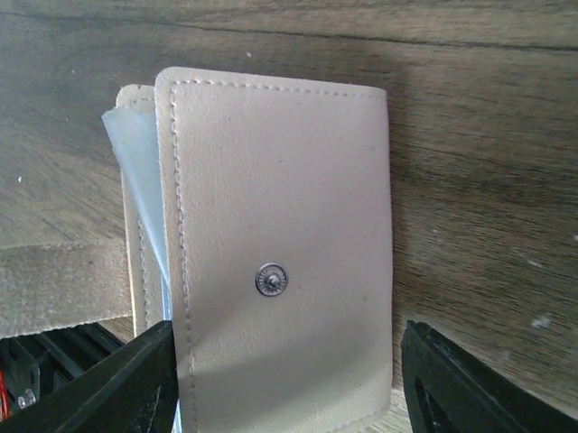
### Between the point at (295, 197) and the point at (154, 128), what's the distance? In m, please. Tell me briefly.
The point at (295, 197) and the point at (154, 128) sit about 0.039 metres from each other.

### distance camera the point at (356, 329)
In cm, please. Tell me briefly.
The estimated depth of the point at (356, 329) from the camera is 10.4 centimetres.

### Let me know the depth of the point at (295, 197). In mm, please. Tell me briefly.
The range from the camera to the point at (295, 197) is 91 millimetres.

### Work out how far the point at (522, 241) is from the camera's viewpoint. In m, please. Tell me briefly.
Relative to the camera, the point at (522, 241) sits at a depth of 0.101 metres.

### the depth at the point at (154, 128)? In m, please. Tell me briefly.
In this image, the depth of the point at (154, 128) is roughly 0.088 metres.

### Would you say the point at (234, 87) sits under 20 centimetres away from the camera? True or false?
True.

